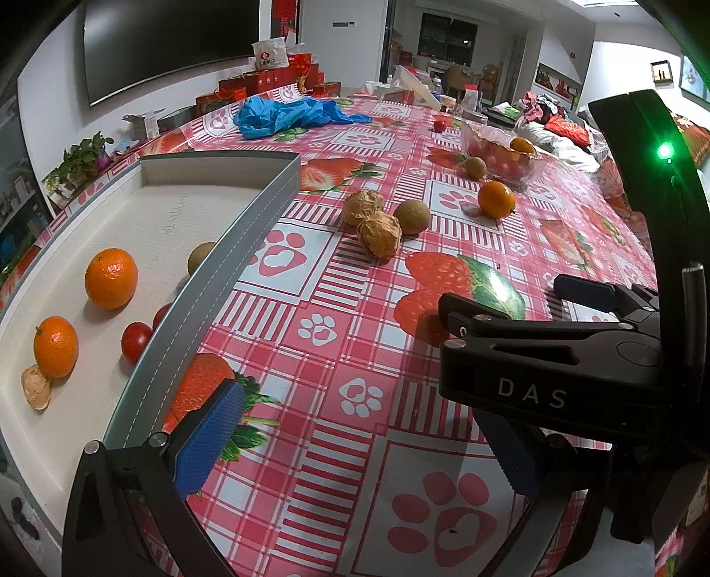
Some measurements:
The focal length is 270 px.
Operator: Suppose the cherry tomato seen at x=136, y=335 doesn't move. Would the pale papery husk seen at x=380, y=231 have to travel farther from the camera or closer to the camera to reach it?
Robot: Closer.
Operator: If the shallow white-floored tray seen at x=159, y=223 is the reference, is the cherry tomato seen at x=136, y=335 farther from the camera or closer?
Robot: Closer.
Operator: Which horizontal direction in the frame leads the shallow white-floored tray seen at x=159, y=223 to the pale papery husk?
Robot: Right.
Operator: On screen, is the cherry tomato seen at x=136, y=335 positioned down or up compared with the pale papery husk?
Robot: Down.
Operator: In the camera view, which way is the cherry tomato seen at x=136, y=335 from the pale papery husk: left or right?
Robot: Left.
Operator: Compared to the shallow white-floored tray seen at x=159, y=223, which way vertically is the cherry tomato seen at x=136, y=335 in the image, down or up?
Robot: Down.
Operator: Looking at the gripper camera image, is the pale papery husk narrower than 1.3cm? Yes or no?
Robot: No.
